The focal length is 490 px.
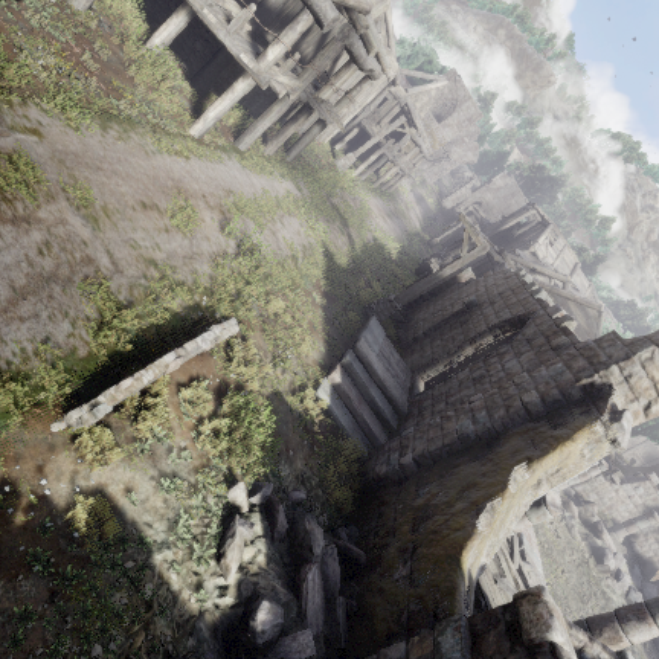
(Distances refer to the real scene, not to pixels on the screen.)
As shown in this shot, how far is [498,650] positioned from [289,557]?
342cm

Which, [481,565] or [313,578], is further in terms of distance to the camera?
[481,565]

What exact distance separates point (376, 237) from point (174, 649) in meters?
22.1

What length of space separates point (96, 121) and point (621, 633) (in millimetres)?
13223

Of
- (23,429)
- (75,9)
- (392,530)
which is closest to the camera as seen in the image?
(23,429)

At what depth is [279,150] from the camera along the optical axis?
19.3 meters

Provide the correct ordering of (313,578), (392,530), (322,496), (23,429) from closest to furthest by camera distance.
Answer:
(23,429), (313,578), (392,530), (322,496)

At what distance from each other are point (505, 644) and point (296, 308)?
8718mm

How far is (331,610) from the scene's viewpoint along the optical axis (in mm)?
7400

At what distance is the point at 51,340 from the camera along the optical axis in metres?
6.40

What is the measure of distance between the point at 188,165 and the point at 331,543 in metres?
8.83

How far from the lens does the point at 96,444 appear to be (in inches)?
251

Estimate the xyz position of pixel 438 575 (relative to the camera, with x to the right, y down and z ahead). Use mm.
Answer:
(1617, 3607, 7377)

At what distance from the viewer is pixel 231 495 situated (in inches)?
302

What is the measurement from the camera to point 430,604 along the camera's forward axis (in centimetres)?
704

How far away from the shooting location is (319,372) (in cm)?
1196

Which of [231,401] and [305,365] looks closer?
[231,401]

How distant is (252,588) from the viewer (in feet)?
22.8

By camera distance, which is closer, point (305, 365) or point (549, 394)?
point (549, 394)

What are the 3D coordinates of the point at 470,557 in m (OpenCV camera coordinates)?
(2.18, 3.49, 7.69)

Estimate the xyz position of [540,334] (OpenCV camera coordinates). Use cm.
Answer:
(544, 11, 1247)

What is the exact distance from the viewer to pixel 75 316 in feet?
22.5

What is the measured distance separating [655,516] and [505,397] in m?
17.7
